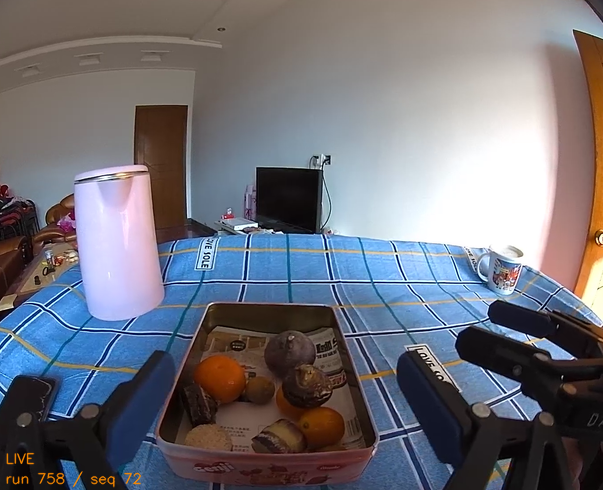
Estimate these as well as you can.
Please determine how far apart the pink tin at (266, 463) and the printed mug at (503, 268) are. ~59.5 cm
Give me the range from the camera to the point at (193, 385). ~18.1 cm
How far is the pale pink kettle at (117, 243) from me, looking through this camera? ~30.6 cm
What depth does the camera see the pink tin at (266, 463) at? ~12.4 cm
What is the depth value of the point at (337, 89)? ~168.4 cm
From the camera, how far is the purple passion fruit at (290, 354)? ~23.5 cm
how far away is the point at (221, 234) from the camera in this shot ~247.2 cm
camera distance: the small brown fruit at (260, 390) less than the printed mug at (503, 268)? yes
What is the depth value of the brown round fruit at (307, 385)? ~18.0 cm
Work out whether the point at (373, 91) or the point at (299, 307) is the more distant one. the point at (373, 91)
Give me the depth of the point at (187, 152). ~404.3 cm
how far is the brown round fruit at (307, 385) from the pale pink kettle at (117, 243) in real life ~30.2 cm
